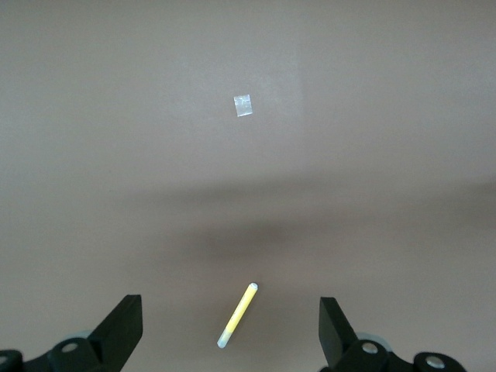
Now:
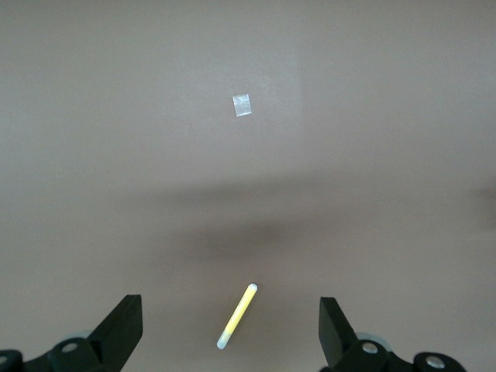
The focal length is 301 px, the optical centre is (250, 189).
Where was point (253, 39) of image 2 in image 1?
[254, 40]
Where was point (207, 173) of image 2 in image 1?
[208, 173]
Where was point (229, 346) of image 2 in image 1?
[230, 345]
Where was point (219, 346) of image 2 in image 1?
[220, 345]
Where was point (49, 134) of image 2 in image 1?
[51, 134]
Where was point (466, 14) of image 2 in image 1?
[465, 15]
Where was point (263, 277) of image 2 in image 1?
[263, 276]
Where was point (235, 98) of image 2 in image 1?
[236, 98]
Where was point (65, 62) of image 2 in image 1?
[67, 62]
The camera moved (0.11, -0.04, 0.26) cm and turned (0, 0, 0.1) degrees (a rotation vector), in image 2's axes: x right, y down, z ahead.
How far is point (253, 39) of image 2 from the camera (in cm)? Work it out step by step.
Match in image 1: (254, 40)
Lens distortion: small
Corrected for the turn = (254, 40) rotated by (0, 0, -0.1) degrees = (254, 40)
Shift in x = 254 - 253 = 1 px, too small to triangulate
Depth by eye ~ 44.1 cm
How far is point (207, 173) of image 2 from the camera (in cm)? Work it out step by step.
Match in image 1: (208, 173)
Lens distortion: small
Corrected for the turn = (208, 173) rotated by (0, 0, -0.1) degrees = (208, 173)
Shift in x = 208 - 207 = 1 px, too small to triangulate
Depth by eye ~ 47.9 cm
